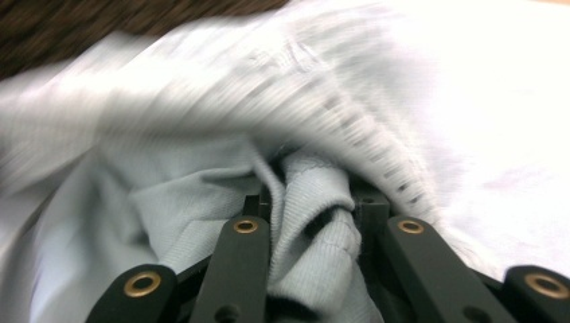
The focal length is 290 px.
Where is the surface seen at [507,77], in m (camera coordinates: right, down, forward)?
(0.163, -0.061, 0.212)

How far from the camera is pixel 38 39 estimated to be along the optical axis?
0.123 m

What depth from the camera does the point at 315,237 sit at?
0.245 ft

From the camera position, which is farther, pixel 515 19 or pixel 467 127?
pixel 515 19

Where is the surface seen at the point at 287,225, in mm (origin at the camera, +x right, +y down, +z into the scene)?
(1, 17, 77)

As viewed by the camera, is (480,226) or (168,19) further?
(168,19)

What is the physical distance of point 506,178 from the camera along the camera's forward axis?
0.160 metres

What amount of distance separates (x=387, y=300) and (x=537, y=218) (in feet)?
0.427

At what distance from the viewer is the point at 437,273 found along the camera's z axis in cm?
5.6

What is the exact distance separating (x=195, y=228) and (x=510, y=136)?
19.0 centimetres

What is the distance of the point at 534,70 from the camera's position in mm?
215

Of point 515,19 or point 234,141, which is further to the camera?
point 515,19

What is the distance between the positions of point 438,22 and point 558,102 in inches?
4.47

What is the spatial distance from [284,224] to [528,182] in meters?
0.153

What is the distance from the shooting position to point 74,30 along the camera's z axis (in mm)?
133

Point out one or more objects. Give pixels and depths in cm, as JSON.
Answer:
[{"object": "pale grey garment", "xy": [316, 222], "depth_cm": 7.9}]

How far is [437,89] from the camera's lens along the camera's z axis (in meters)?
0.203

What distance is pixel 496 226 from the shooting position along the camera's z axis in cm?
13.1
